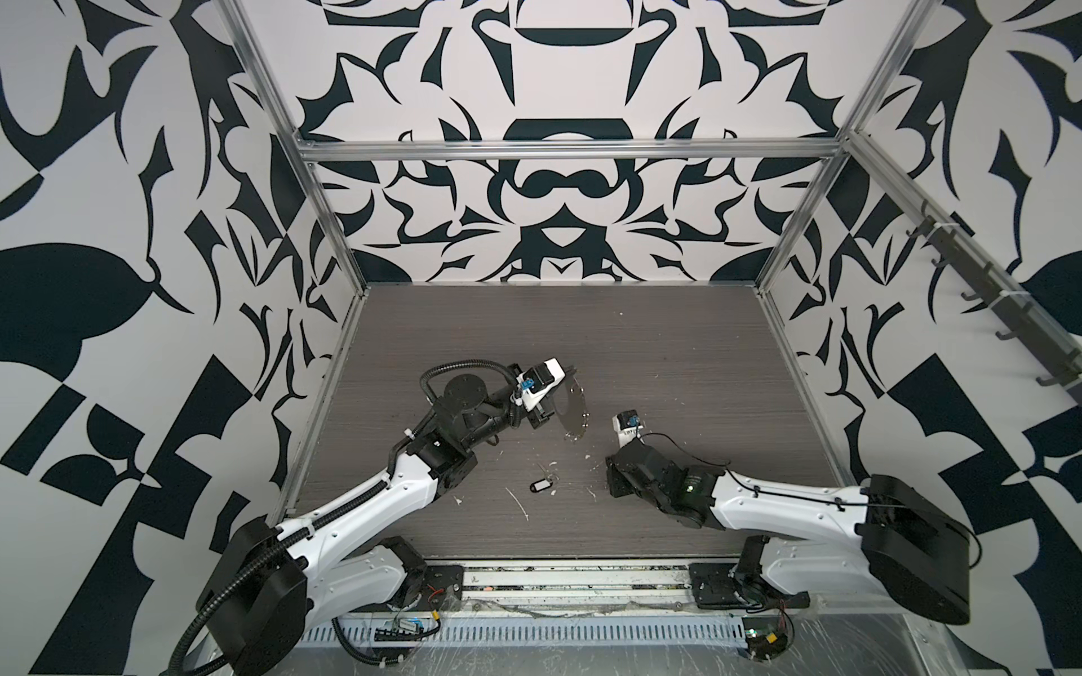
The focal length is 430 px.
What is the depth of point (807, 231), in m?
1.11
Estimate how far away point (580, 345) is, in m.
1.12
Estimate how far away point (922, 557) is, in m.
0.43
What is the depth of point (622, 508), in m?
0.86
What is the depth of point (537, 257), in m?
1.23
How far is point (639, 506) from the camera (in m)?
0.86
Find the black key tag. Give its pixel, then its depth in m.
(539, 485), 0.875 m
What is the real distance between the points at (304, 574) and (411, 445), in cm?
19.9
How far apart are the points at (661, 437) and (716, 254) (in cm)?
66.9
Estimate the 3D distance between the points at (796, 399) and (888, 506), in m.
0.57
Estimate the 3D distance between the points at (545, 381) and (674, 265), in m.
0.83
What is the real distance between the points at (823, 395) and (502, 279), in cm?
89.1
